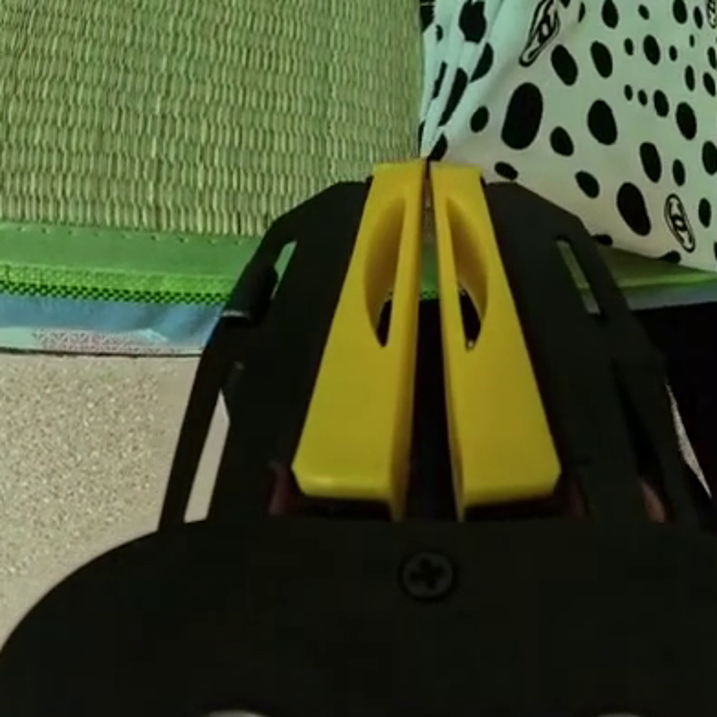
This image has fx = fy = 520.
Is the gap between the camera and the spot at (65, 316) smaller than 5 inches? no
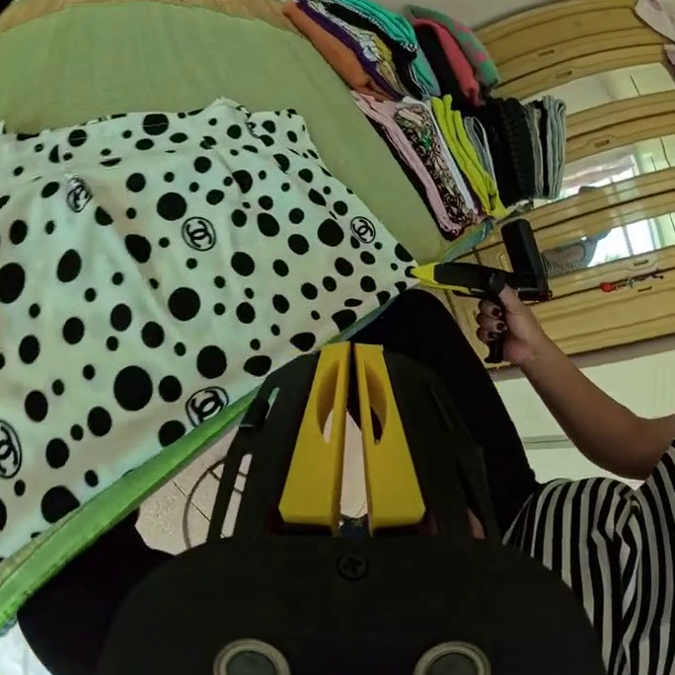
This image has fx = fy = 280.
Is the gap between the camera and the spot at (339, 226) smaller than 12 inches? no
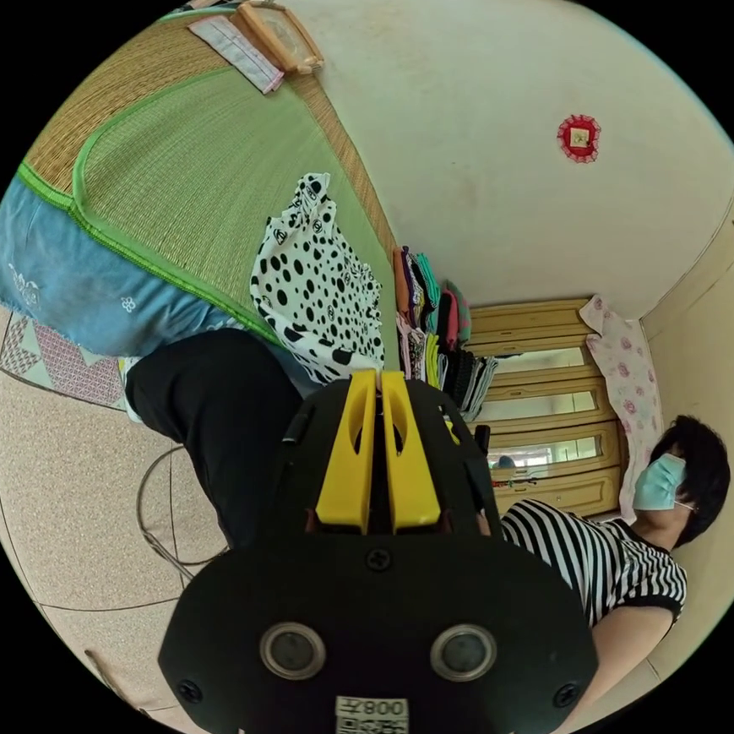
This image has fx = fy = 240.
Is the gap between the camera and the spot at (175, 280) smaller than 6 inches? no
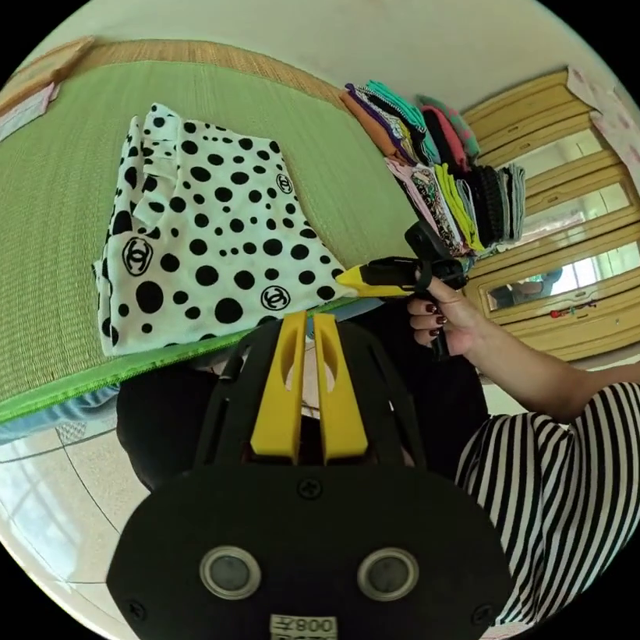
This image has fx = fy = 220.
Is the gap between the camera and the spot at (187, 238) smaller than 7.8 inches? no
